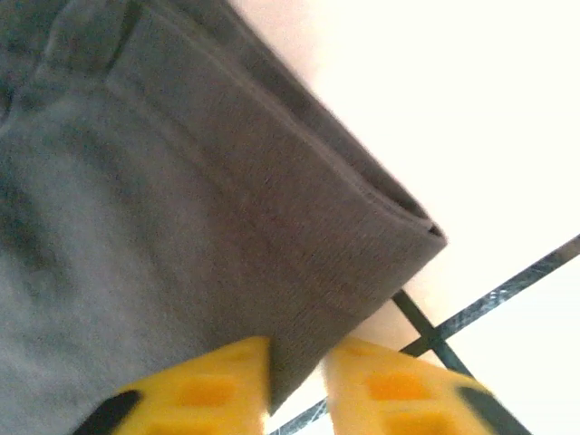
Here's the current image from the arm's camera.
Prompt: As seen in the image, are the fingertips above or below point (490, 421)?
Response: Above.

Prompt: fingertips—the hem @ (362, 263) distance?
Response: Approximately 30mm.

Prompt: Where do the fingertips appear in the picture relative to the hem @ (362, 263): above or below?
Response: Below.

